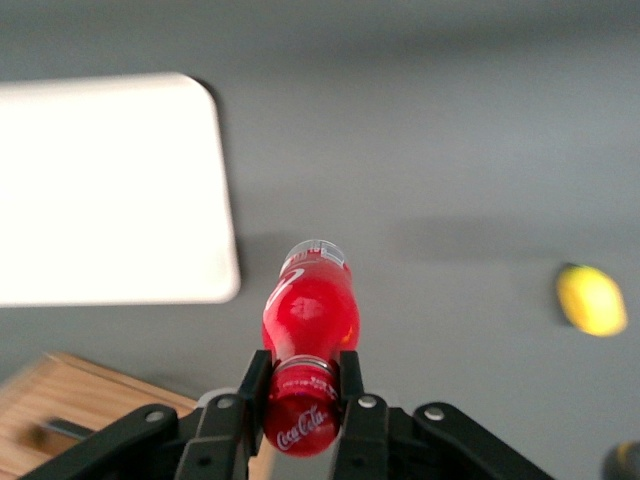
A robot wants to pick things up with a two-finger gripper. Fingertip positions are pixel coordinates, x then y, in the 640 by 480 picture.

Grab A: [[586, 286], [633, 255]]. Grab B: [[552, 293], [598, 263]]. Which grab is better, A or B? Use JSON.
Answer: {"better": "B", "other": "finger_hits_object"}

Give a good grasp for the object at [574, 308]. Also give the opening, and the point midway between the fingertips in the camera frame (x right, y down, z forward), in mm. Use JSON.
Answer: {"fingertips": [[566, 324], [601, 263]], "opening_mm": 84, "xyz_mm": [301, 64, 445]}

